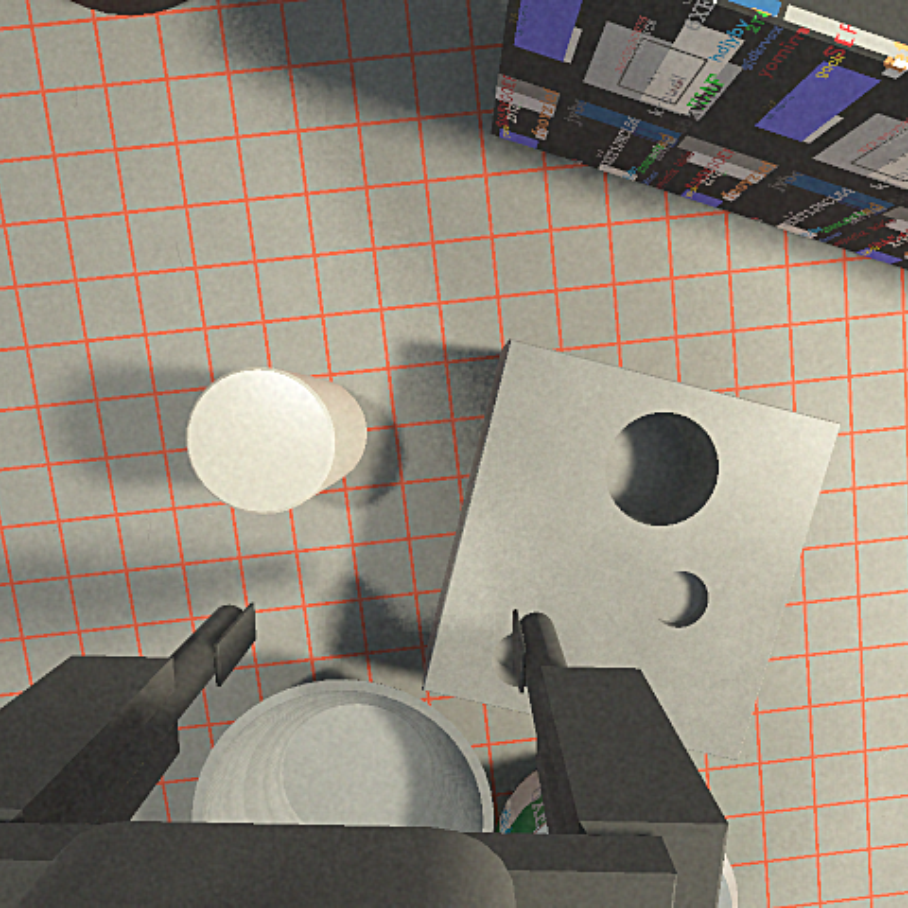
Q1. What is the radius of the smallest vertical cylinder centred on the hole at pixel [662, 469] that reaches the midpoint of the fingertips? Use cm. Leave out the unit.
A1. 9.4

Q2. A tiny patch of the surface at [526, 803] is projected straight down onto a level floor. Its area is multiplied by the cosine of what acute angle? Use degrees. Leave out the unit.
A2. 90

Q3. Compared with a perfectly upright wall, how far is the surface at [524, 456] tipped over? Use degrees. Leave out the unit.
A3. 90

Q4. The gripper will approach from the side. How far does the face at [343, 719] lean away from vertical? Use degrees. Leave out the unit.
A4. 90

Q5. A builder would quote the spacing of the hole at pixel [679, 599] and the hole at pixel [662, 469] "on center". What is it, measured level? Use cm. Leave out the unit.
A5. 4.4

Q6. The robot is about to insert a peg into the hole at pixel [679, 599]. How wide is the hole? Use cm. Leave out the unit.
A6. 1.9

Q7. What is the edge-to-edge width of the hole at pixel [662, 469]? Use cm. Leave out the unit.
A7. 3.7

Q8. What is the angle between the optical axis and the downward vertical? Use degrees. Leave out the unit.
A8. 5

